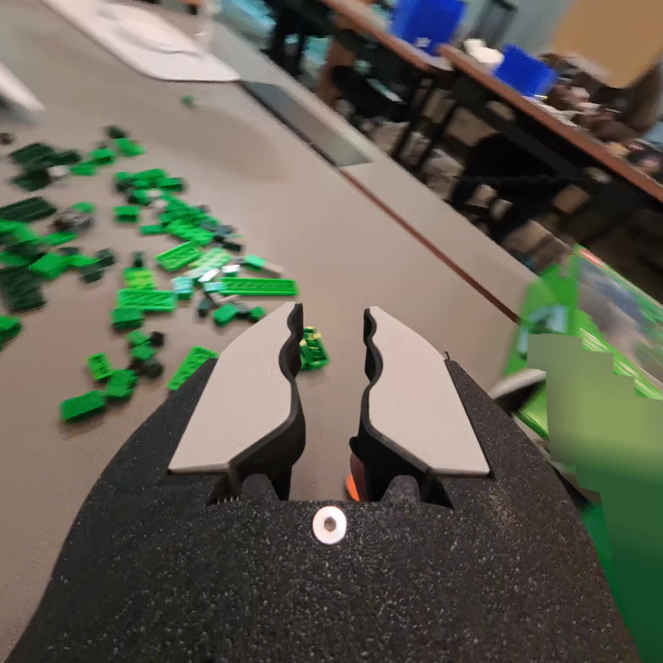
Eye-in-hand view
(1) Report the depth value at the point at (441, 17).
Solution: 56.2 inches
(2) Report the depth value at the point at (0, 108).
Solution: 9.8 inches
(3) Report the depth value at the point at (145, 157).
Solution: 11.1 inches
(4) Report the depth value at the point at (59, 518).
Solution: 5.0 inches
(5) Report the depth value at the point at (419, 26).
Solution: 56.8 inches
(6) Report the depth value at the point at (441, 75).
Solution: 54.9 inches
